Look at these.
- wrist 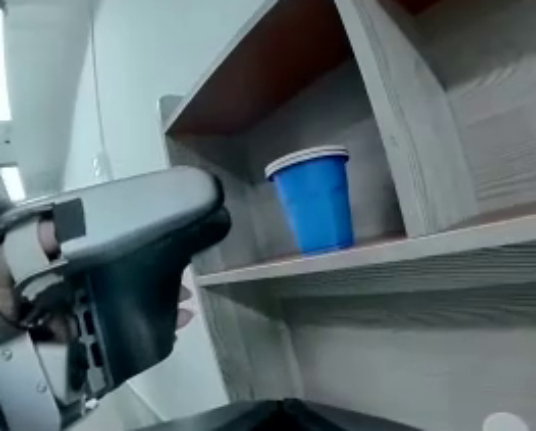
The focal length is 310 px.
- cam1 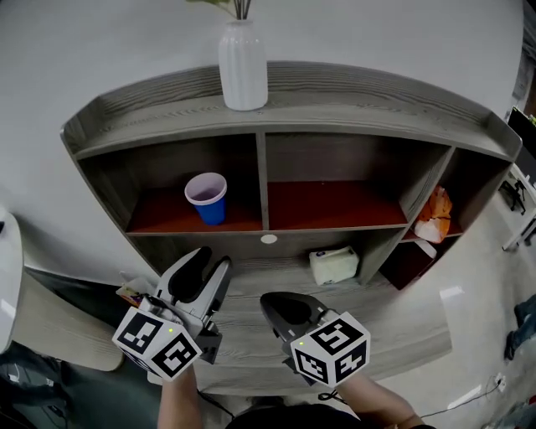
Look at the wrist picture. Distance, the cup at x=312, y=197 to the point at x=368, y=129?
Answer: 5.3 in
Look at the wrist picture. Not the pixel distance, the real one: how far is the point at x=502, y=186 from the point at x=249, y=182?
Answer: 13.5 in
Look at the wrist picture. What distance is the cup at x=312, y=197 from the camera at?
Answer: 9.7 in
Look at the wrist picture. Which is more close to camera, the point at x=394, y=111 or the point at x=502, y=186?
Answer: the point at x=394, y=111
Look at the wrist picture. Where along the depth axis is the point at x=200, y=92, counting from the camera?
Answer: 13.3 in
